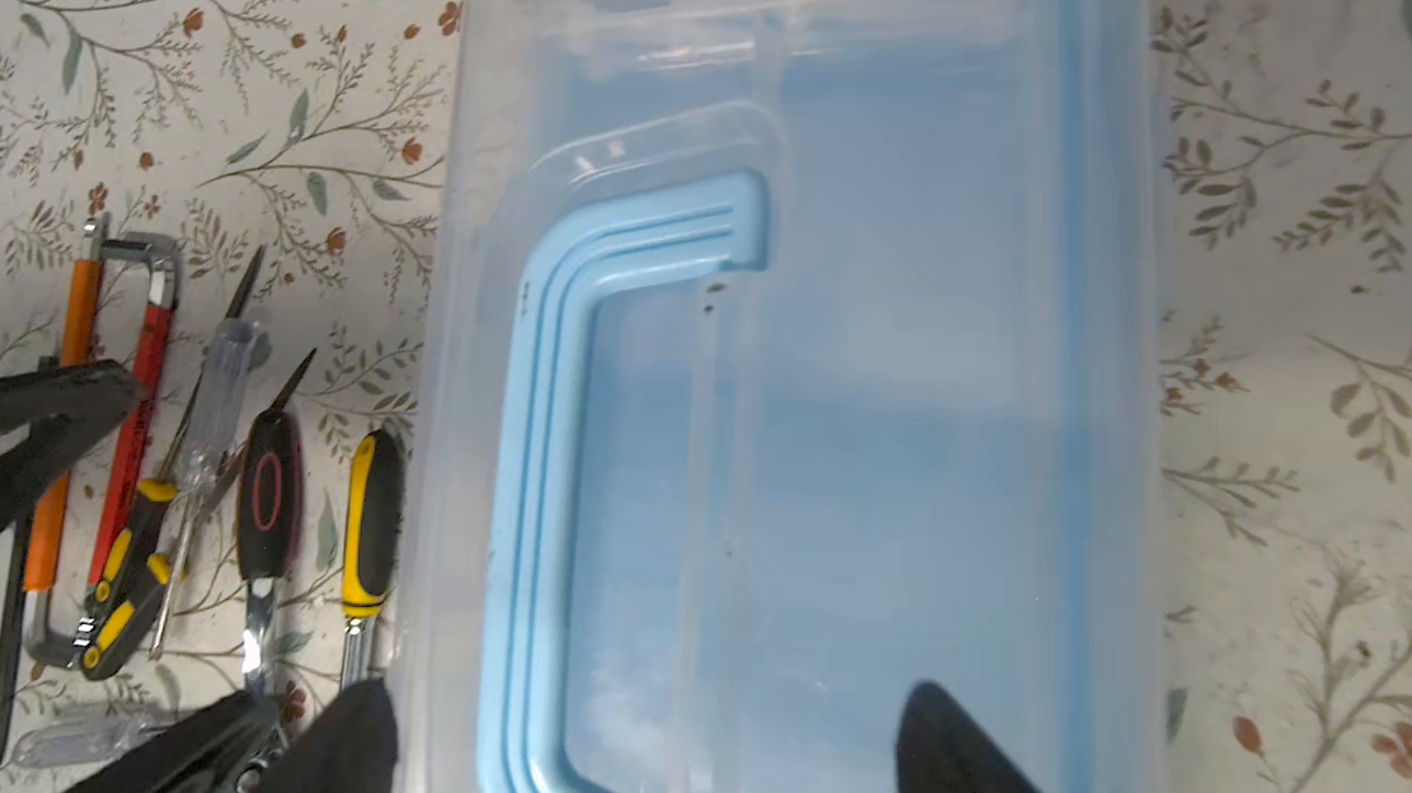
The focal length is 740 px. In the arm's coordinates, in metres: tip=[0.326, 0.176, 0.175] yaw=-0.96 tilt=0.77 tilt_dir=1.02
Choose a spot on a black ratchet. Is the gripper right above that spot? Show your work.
Black ratchet: pixel (266, 494)
Spot straight below the gripper: (815, 575)
Gap right in the picture ≈ -0.226 m
Gap up in the picture ≈ 0.025 m
Picture right, in the arm's axes = (cos(yaw), sin(yaw)) = (cos(-0.96), sin(-0.96)) = (0.574, -0.819)
Picture up, in the arm's axes = (-sin(yaw), cos(yaw)) = (0.819, 0.574)
Move = gap right * picture right + gap up * picture up = -0.226 * (0.574, -0.819) + 0.025 * (0.819, 0.574) = (-0.109, 0.199) m
Goal = tip + move = (0.326, 0.176) + (-0.109, 0.199) = (0.217, 0.375) m
Distance to move = sqrt((-0.109)^2 + 0.199^2) = 0.227 m
Lined up (within 0.02 m)? 0.227 >= 0.02, so no
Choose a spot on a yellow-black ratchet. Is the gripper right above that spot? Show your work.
Yellow-black ratchet: pixel (371, 516)
Spot straight below the gripper: (815, 575)
Gap right in the picture ≈ -0.171 m
Gap up in the picture ≈ 0.017 m
Picture right, in the arm's axes = (cos(yaw), sin(yaw)) = (cos(-0.96), sin(-0.96)) = (0.574, -0.819)
Picture up, in the arm's axes = (-sin(yaw), cos(yaw)) = (0.819, 0.574)
Move = gap right * picture right + gap up * picture up = -0.171 * (0.574, -0.819) + 0.017 * (0.819, 0.574) = (-0.084, 0.150) m
Goal = tip + move = (0.326, 0.176) + (-0.084, 0.150) = (0.242, 0.326) m
Distance to move = sqrt((-0.084)^2 + 0.150^2) = 0.172 m
Lined up (within 0.02 m)? 0.172 >= 0.02, so no
